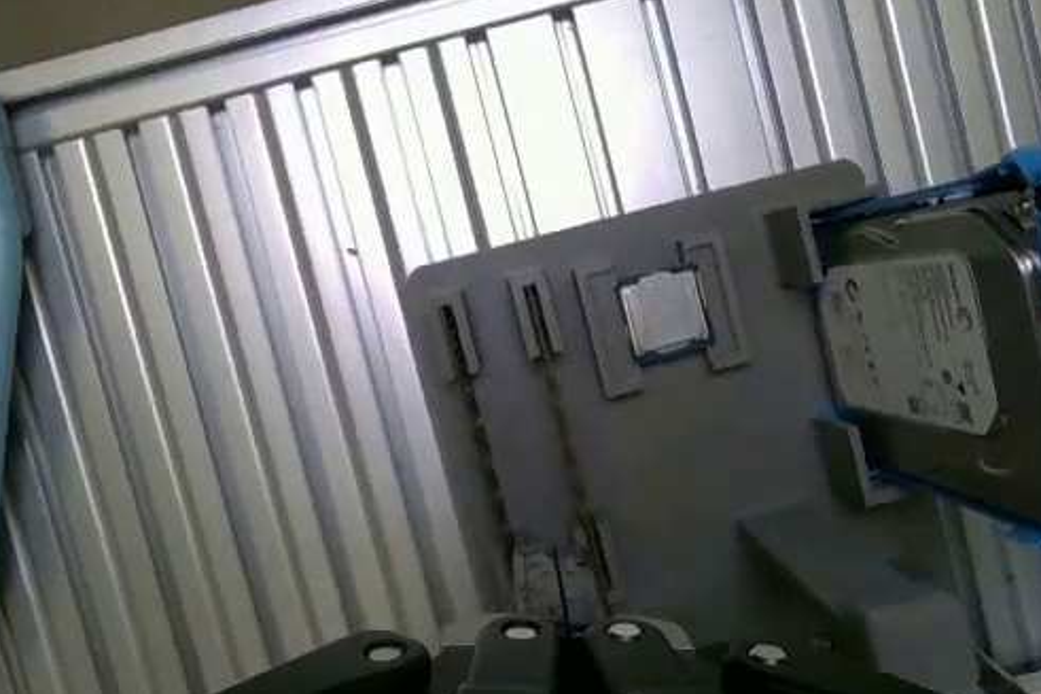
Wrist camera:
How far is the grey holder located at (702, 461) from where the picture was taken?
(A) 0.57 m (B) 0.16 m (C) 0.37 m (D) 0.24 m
C
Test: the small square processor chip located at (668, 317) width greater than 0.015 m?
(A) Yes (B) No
A
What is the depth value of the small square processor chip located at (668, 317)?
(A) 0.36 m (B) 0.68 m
A
